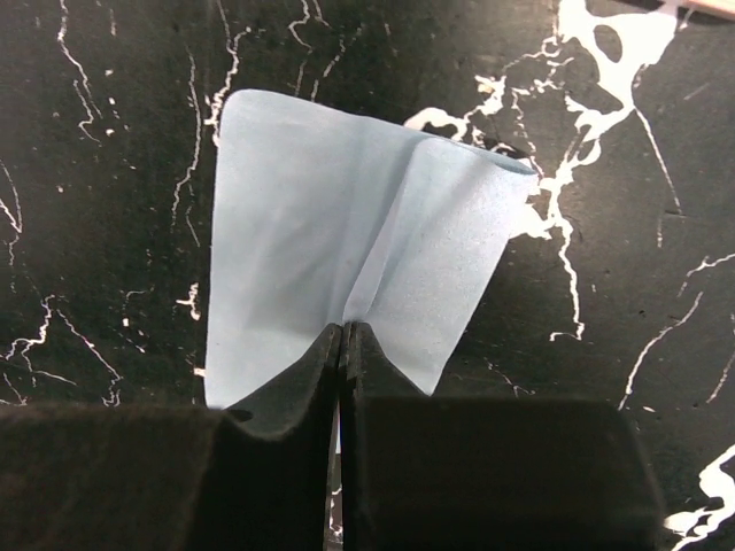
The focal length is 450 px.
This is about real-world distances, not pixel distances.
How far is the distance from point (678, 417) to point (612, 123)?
0.372 ft

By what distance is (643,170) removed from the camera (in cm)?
12.0

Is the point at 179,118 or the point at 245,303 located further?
the point at 245,303

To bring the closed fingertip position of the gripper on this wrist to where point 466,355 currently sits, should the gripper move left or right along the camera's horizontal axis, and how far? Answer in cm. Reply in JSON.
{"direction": "right", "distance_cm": 4.3}

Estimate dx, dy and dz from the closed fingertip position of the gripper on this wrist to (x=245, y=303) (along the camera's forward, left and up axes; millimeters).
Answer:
(8, 35, 8)

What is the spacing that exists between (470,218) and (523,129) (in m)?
0.028

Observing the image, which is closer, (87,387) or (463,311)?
(463,311)

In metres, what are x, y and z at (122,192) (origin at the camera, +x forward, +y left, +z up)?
(0.142, 0.078, 0.028)

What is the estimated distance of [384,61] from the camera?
11.4 cm

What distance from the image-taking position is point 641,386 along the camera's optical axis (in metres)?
0.157

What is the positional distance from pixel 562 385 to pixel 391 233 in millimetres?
86

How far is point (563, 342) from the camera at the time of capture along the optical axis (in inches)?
5.97

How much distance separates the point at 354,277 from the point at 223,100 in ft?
0.210

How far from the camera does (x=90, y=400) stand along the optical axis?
7.71 inches

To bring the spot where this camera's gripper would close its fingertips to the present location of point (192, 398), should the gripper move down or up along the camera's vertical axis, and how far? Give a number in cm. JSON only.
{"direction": "down", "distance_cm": 3.3}

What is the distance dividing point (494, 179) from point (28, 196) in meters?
0.148

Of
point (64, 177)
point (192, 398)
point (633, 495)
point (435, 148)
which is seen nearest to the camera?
point (633, 495)

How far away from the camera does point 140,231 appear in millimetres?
149

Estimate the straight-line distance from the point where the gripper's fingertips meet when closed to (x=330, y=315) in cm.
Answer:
0.9

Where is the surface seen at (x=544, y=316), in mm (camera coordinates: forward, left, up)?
(147, -58, -12)

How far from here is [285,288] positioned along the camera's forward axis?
152 mm

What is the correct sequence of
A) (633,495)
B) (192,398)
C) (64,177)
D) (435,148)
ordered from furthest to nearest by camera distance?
1. (192,398)
2. (64,177)
3. (435,148)
4. (633,495)

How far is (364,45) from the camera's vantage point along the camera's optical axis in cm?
11.3

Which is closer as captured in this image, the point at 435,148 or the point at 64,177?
the point at 435,148

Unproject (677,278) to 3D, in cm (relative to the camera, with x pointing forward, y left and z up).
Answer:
(13.5, -9.3, 0.0)

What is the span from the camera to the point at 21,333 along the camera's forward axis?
0.179 m

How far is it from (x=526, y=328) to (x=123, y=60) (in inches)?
5.69
